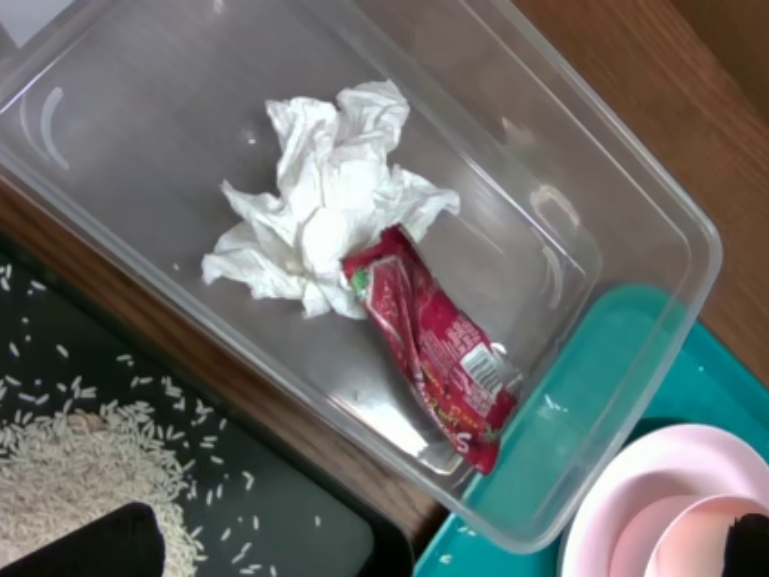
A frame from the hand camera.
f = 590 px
[INFO] in-plane offset from the gripper axis to the white tissue at (345, 198): 47 mm to the left and 5 mm up
[INFO] the white tissue at (345, 198) forward offset from the gripper tips along the gripper's pointing direction: 204 mm
[INFO] approach-axis distance from the gripper tips to the red wrapper at (450, 363): 206 mm
